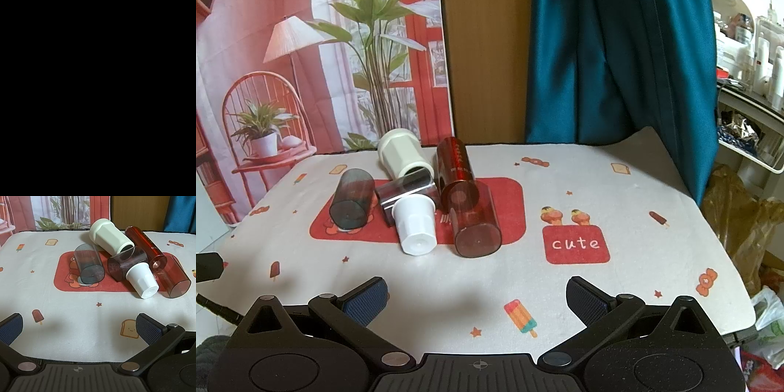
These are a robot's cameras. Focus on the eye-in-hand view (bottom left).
<question>Could you estimate how far the cream faceted cup at (110, 237) is from the camera? A rough figure will do.</question>
<answer>48 cm</answer>
<question>With the gripper opened to 10 cm, will the smoky grey cup at (90, 264) fit between the fingers? (Y/N)</question>
<answer>Y</answer>
<question>What depth would a depth sensor at the camera report for the smoky grey cup at (90, 264)? A rough figure will do.</question>
<answer>40 cm</answer>
<question>i need the depth for the tall red cup at (146, 248)
A rough figure will do.</question>
<answer>46 cm</answer>
